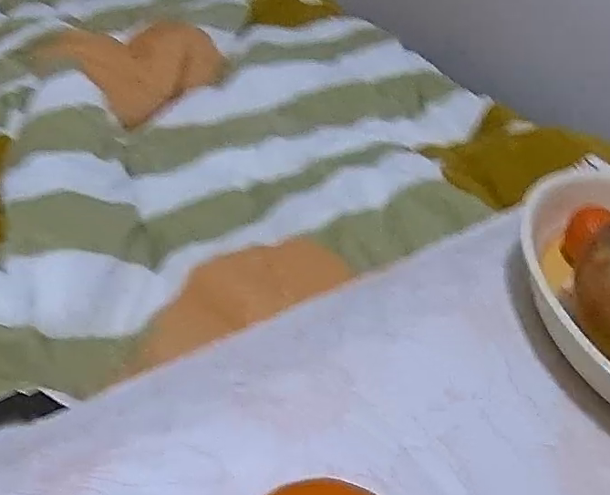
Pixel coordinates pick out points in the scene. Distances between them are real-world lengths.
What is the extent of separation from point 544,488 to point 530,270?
10.2 cm

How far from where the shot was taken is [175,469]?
0.240 m

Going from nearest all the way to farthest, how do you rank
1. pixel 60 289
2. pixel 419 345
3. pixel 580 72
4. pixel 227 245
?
1. pixel 419 345
2. pixel 60 289
3. pixel 227 245
4. pixel 580 72

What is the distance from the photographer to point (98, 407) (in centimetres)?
29.1

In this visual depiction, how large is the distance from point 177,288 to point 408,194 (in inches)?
8.85

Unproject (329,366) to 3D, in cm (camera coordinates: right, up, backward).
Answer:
(1.1, -5.1, -29.1)

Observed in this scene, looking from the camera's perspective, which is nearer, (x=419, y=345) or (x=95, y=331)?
(x=419, y=345)

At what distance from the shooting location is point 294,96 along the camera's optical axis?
32.70 inches

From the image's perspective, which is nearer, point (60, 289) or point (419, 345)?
point (419, 345)

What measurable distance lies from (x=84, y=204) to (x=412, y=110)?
0.444m

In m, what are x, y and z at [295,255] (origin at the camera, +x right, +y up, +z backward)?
(-0.007, -0.007, -0.557)

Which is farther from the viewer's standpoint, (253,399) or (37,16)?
(37,16)

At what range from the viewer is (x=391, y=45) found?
94.6cm

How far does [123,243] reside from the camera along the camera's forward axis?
0.569 meters

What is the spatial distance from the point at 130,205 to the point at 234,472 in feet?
1.403

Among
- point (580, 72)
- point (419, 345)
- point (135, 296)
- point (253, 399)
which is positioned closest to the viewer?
point (253, 399)

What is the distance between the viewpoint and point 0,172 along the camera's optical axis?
61.5 cm

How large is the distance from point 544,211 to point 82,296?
0.336 metres

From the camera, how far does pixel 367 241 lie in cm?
57.3

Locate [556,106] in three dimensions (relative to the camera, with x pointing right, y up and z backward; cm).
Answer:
(38.3, 22.7, -98.2)

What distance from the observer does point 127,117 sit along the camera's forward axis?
0.740 metres

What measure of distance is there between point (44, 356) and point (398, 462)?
297mm

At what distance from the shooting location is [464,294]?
34.2cm
